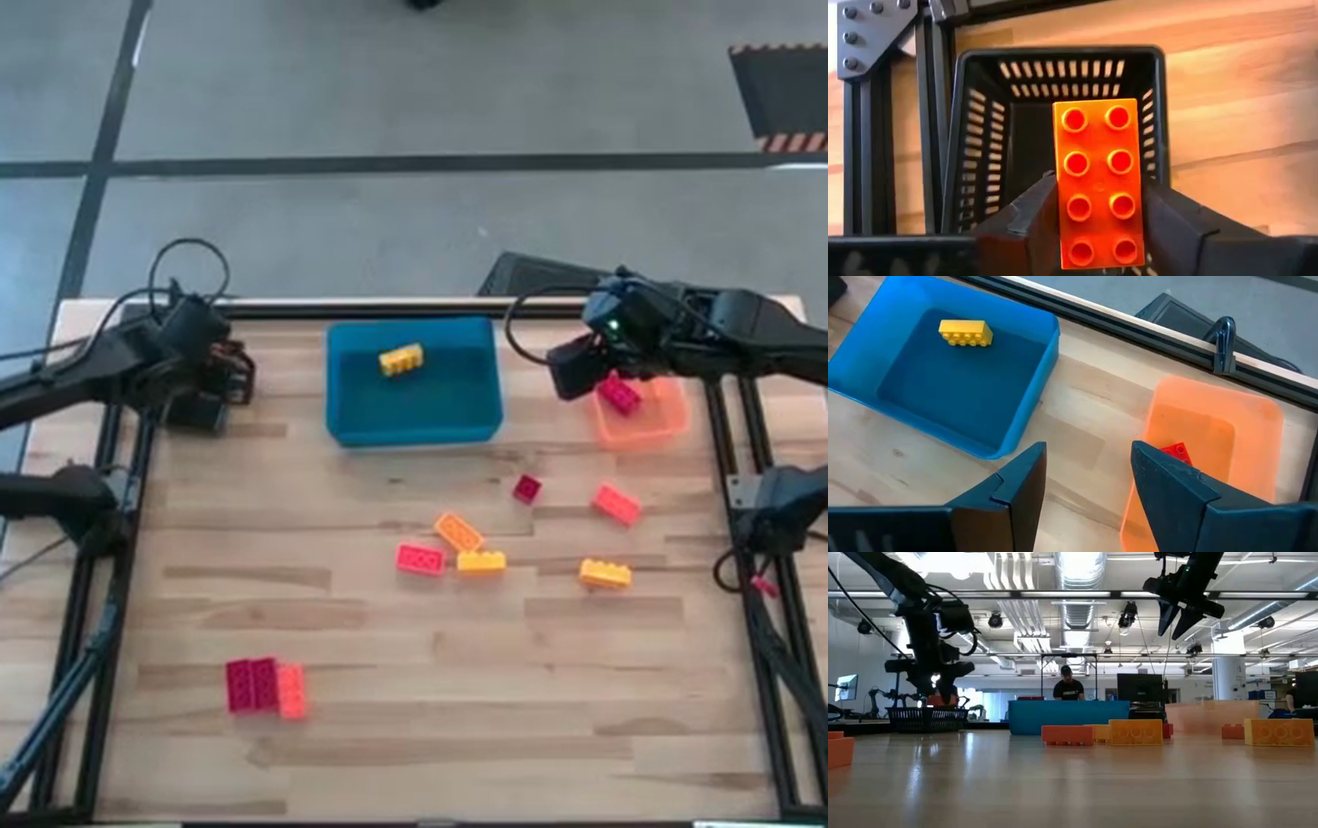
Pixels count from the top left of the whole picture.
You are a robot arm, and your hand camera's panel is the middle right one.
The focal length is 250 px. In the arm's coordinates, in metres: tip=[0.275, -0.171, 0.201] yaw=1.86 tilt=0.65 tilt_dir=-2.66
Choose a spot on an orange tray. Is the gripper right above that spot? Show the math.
Orange tray: pixel (1211, 442)
Spot straight below the gripper: (1103, 474)
Error right in the picture ≈ 0.134 m
Error up in the picture ≈ 0.039 m
Picture right, in the arm's axes = (cos(yaw), sin(yaw)) = (cos(1.86), sin(1.86)) = (-0.285, 0.958)
Picture up, in the arm's axes = (-sin(yaw), cos(yaw)) = (-0.958, -0.285)
Move = error right × picture right + error up × picture up = 0.134 × (-0.285, 0.958) + 0.039 × (-0.958, -0.285) = (-0.076, 0.117) m
New position = tip + move = (0.275, -0.171) + (-0.076, 0.117) = (0.199, -0.054) m
Length of the move = √((-0.076)² + 0.117²) = 0.140 m
Lined up (within 0.02 m)? 0.140 ≥ 0.02, so no
